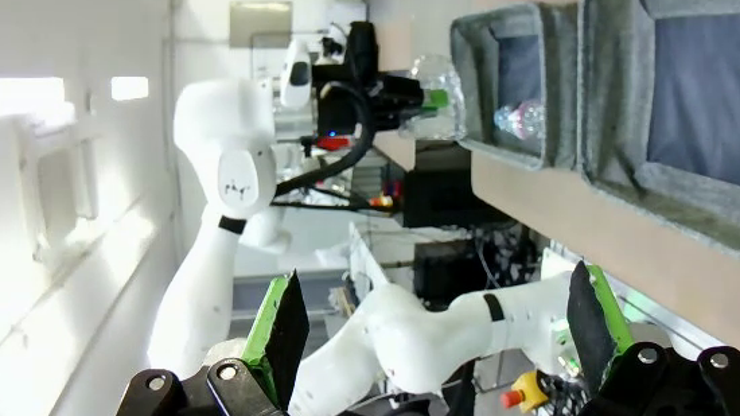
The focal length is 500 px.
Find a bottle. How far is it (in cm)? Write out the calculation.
Position in the image: (522, 120)
Opposite edges: (519, 104), (519, 137)
Size in the image = 137 - 104 = 33 px
True size ≈ 4.8 cm
Distance = focal length · true size / size in the image = 500 · 4.8 / 33 = 72.7 cm
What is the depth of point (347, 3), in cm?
553.2
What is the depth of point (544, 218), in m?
0.729
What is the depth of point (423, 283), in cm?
299.1
